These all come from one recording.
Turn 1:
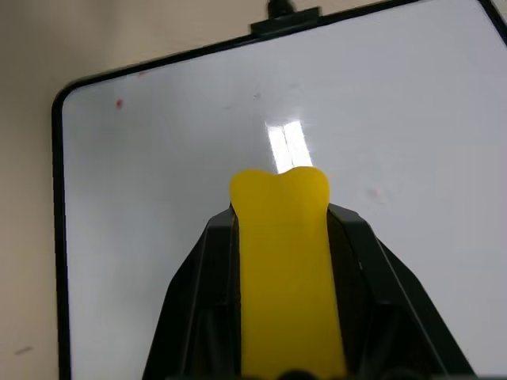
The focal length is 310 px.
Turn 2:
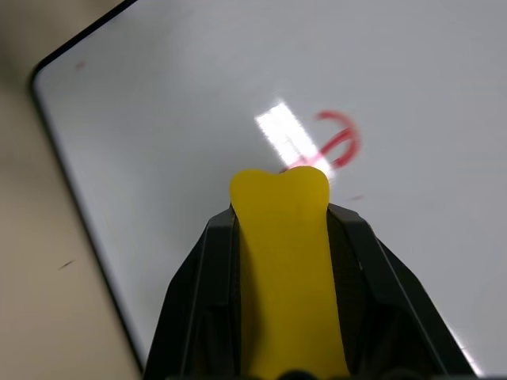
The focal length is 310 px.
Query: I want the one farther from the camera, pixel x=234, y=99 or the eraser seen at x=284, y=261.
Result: pixel x=234, y=99
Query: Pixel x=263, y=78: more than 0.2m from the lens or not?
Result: no
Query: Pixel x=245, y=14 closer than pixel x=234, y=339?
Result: no
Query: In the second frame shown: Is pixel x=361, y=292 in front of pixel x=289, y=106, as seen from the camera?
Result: yes
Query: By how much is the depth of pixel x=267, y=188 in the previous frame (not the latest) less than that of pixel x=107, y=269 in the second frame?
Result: 0.037m
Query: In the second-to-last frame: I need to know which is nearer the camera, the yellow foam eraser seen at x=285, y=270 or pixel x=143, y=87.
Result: the yellow foam eraser seen at x=285, y=270
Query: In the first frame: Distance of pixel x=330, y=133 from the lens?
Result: 0.129m
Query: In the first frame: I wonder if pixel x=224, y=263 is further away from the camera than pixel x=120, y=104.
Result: no
